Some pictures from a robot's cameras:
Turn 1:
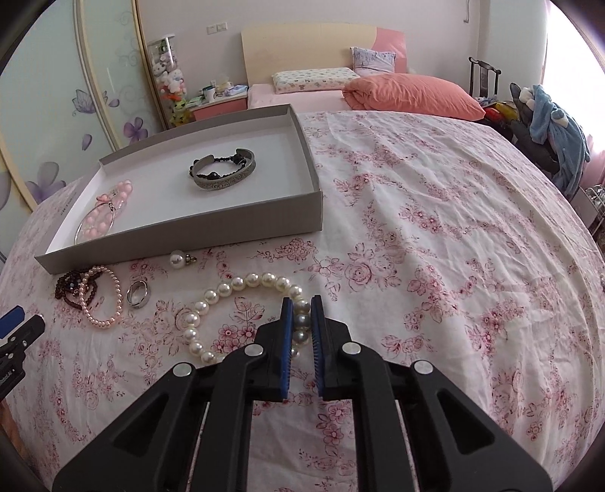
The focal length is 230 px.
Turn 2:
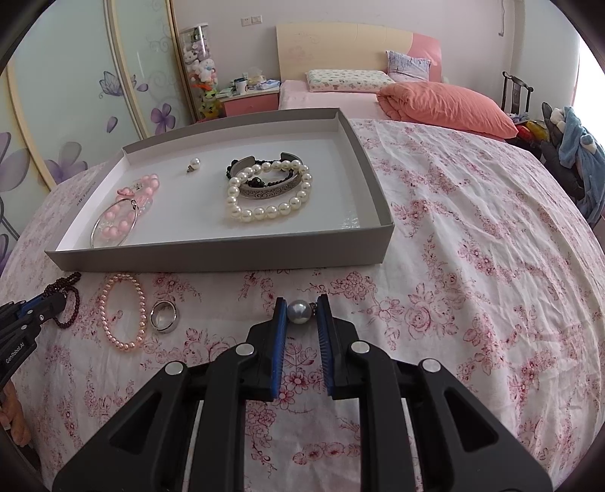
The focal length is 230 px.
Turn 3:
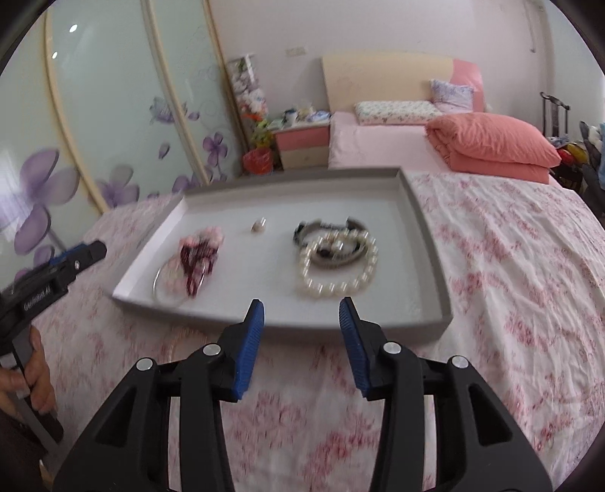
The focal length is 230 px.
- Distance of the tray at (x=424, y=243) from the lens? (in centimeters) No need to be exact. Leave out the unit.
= 18
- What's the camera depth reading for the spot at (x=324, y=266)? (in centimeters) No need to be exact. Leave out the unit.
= 20
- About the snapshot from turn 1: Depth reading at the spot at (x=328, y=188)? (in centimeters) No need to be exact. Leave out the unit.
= 20
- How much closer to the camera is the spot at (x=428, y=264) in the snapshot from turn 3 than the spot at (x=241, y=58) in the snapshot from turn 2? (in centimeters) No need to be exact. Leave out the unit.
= 132
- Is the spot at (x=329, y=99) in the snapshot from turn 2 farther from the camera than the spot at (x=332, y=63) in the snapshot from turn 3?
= no
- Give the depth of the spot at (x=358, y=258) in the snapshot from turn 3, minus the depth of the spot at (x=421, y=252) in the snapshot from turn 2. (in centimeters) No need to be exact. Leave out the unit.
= 6
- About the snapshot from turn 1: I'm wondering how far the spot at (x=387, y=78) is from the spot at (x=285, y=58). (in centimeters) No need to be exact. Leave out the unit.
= 111
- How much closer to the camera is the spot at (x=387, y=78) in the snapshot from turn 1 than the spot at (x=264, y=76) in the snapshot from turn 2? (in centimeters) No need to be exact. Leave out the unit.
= 68
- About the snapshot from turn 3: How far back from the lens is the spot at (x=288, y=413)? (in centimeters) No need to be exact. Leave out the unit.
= 12
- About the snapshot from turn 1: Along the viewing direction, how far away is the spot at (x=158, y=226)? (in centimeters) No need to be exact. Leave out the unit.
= 13
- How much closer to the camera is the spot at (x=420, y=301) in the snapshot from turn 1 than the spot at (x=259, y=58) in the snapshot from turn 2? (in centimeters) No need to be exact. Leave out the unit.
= 138
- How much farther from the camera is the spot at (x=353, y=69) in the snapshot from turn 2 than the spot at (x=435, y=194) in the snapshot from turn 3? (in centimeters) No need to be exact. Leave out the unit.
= 122
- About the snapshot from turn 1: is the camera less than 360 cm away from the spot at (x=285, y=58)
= yes
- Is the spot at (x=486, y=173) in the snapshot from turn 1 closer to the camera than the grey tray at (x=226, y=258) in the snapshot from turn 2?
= no
